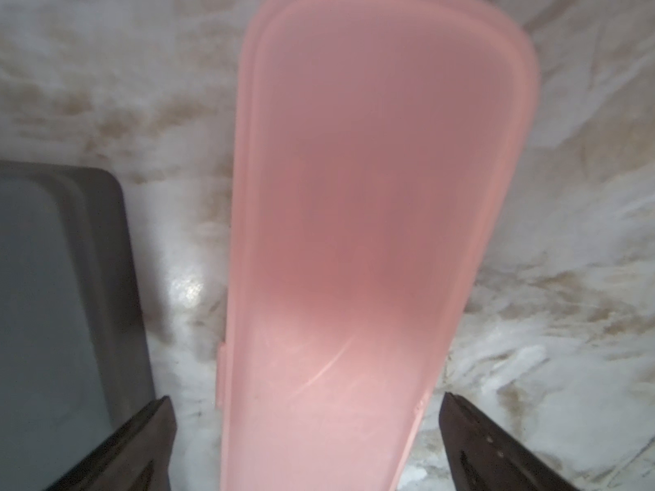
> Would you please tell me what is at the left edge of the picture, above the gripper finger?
It is a smooth, dark grey object with a rounded corner, partly out of view.
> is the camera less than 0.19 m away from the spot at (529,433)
yes
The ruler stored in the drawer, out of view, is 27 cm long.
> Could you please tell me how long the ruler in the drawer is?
The ruler in the drawer is 27 cm long.
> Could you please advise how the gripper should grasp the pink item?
Grasp it gently across its narrower width, with one finger on each long side.
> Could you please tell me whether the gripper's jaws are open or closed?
They are open.
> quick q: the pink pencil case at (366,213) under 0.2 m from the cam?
yes
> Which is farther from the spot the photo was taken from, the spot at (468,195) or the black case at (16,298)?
spot at (468,195)
